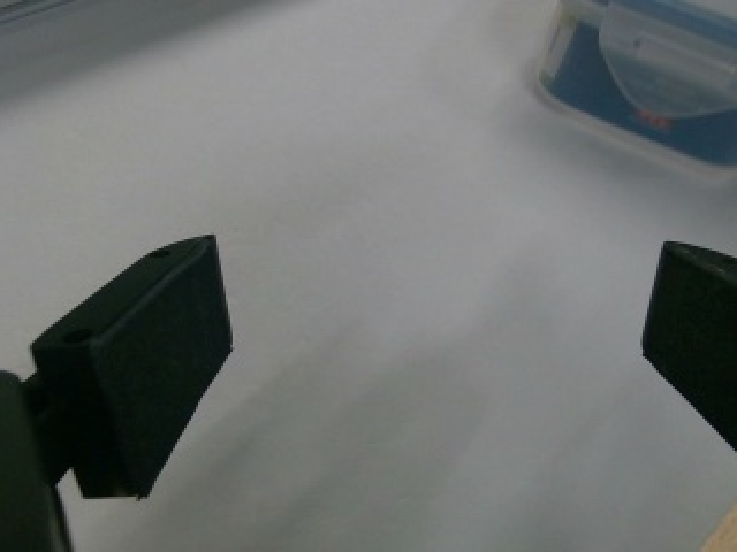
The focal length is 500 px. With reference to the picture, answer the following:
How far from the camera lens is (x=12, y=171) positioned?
0.158m

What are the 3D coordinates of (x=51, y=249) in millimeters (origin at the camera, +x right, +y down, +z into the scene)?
(-89, -7, 145)

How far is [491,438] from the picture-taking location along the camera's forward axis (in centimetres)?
12.2

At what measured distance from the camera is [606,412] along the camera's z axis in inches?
4.96

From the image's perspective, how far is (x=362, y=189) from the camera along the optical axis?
160mm

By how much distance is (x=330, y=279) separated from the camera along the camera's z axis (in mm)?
143

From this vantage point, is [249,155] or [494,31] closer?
[249,155]

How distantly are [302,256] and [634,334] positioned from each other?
98 mm

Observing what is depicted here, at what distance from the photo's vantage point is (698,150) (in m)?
0.168

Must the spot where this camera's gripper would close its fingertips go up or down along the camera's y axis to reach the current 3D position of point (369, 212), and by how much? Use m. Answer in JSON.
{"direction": "up", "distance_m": 0.026}

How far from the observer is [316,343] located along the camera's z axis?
13.3 cm

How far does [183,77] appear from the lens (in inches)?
7.15

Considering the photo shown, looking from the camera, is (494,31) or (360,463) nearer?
(360,463)

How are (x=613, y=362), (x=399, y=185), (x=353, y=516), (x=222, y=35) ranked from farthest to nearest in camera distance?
1. (x=222, y=35)
2. (x=399, y=185)
3. (x=613, y=362)
4. (x=353, y=516)

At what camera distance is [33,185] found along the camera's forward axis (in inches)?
6.14

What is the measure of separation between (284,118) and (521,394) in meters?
0.119

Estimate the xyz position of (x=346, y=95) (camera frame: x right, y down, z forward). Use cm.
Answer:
(-0.8, -6.5, 18.0)

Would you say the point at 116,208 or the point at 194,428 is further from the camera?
the point at 116,208

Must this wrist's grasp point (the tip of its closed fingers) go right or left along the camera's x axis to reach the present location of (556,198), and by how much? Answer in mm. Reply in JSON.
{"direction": "right", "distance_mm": 44}

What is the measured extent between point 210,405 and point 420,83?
13.3 centimetres

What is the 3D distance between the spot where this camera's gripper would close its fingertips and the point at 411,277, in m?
0.034

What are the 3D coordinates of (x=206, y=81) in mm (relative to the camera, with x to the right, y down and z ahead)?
(-58, -69, 181)

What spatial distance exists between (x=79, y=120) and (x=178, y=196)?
0.048 meters

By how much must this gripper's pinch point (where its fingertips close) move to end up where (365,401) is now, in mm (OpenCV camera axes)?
(-19, 25, 15)

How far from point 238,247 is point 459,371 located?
72 millimetres

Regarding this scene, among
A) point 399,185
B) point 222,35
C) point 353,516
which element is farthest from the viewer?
point 222,35

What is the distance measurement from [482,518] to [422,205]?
0.090m
